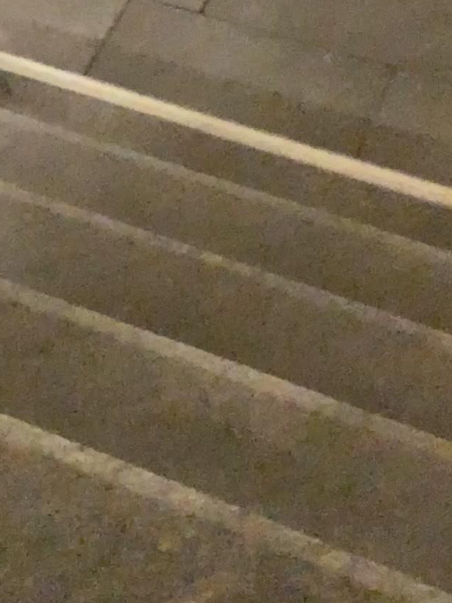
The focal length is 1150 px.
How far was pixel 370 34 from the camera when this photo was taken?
127 inches

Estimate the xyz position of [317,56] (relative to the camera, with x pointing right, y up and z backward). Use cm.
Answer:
(26, 69, -319)

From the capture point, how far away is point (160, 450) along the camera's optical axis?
6.28 ft

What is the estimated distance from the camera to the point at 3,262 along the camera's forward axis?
2.26m

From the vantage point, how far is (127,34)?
323cm

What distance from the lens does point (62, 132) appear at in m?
2.80

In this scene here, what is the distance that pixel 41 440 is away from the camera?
1.76 metres

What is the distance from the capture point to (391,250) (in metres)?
2.56

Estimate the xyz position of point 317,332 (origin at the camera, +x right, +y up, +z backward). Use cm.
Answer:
(17, -6, -224)

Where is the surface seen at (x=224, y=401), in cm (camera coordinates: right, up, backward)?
(0, -17, -199)

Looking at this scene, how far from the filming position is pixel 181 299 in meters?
2.25

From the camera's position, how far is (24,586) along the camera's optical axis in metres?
1.63
